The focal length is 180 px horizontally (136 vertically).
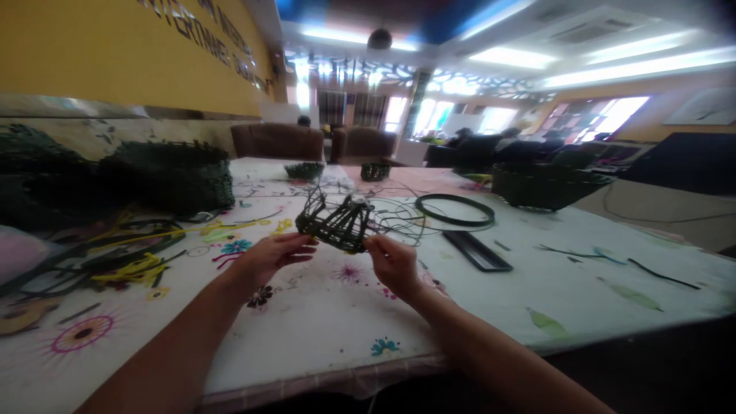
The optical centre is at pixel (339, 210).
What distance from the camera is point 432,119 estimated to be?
5.26m

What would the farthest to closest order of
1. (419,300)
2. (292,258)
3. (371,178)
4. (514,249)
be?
(371,178) > (514,249) > (292,258) > (419,300)

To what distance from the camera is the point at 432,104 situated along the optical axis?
4949 millimetres

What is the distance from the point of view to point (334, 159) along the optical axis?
1724 millimetres

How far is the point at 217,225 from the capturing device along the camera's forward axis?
0.49 metres

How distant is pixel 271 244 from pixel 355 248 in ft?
0.42

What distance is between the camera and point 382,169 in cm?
95.5

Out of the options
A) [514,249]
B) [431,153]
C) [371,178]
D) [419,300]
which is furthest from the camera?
[431,153]

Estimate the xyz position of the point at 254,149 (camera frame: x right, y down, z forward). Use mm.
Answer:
(-680, -644, 1426)

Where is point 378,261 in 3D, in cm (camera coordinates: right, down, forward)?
(5.6, 9.7, 25.6)

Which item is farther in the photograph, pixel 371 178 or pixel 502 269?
pixel 371 178

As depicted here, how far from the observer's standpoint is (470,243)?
48.7cm

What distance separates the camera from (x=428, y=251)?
447mm

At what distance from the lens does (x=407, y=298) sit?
0.25 metres

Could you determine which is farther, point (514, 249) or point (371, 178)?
point (371, 178)

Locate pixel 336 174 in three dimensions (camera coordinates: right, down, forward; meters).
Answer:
(-0.020, -0.273, 1.019)

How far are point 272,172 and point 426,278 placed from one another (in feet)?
3.01

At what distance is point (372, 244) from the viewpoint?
0.26 meters

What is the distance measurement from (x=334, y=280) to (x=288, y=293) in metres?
0.09

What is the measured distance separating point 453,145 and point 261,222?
394.7cm

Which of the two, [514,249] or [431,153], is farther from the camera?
[431,153]

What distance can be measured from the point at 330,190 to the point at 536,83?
7.29 m

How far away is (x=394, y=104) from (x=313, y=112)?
2.54 metres
